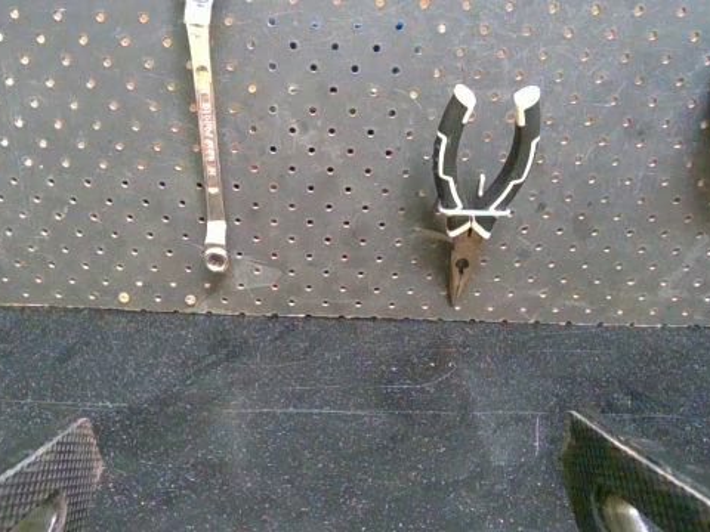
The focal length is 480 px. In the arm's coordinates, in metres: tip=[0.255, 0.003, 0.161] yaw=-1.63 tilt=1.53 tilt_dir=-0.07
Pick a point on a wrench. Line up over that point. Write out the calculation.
Wrench: pixel (206, 133)
Going straight down, the gripper lands: below the image
Gap right in the image ≈ -0.086 m
Gap up in the image ≈ 0.242 m
Image right, in the arm's axes = (cos(yaw), sin(yaw)) = (cos(-1.63), sin(-1.63)) = (-0.059, -0.998)
Image up, in the arm's axes = (-sin(yaw), cos(yaw)) = (0.998, -0.059)
Move = gap right × image right + gap up × image up = -0.086 × (-0.059, -0.998) + 0.242 × (0.998, -0.059) = (0.247, 0.072) m
New position = tip + move = (0.255, 0.003) + (0.247, 0.072) = (0.502, 0.075) m
Length of the move = √(0.247² + 0.072²) = 0.257 m
Already lined up (within 0.02 m)? 0.257 ≥ 0.02, so no
